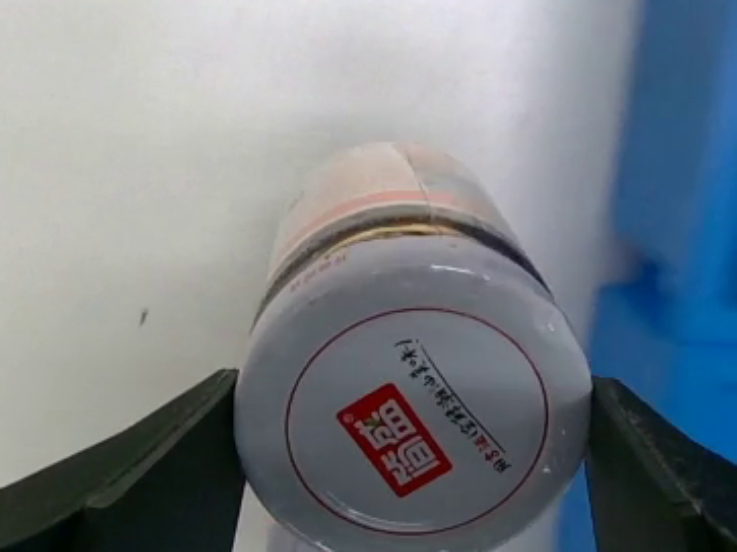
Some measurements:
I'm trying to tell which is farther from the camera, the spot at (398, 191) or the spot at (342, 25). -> the spot at (342, 25)
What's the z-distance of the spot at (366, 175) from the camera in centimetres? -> about 17.4 centimeters
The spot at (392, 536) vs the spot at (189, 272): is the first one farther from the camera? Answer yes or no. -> no
